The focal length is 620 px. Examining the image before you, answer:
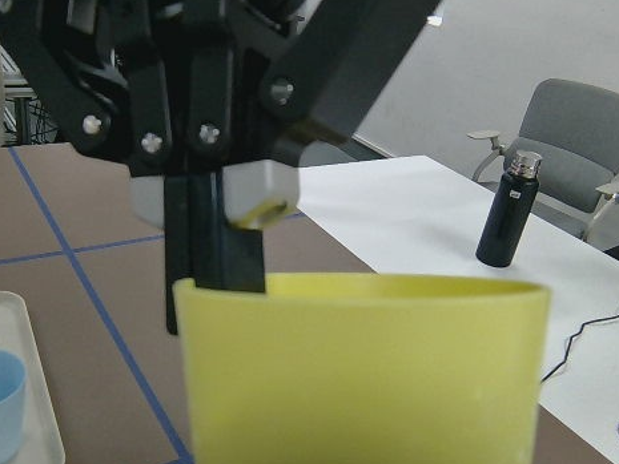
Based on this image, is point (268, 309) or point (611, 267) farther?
point (611, 267)

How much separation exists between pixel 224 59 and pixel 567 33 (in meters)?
2.820

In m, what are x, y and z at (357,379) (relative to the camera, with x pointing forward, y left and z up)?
(0.108, -0.008, -0.026)

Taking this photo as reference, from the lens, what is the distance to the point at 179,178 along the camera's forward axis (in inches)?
5.57

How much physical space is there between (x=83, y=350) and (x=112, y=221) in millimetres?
307

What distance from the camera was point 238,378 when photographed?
0.114 meters

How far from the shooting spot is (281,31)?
14.8cm

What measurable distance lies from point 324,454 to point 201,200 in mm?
62

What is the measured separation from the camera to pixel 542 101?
2.502 m

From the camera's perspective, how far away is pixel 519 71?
9.274ft

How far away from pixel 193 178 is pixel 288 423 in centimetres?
6.0

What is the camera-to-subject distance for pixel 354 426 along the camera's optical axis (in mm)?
109

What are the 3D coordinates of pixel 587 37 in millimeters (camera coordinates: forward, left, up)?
(2547, -1123, 785)

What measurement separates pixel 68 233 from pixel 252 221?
0.819 metres

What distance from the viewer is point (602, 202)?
7.409 feet

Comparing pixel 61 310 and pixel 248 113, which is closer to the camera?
pixel 248 113

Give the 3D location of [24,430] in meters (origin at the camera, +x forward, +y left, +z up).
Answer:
(0.564, 0.267, -0.186)

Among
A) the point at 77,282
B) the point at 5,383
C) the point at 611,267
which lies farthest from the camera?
the point at 611,267

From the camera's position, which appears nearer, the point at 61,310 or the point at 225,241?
the point at 225,241

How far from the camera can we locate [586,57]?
256.4 cm

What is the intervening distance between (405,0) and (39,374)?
2.007 feet

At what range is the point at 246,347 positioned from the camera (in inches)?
4.41

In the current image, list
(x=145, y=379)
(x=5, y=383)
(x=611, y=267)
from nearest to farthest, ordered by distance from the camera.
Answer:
(x=5, y=383)
(x=145, y=379)
(x=611, y=267)
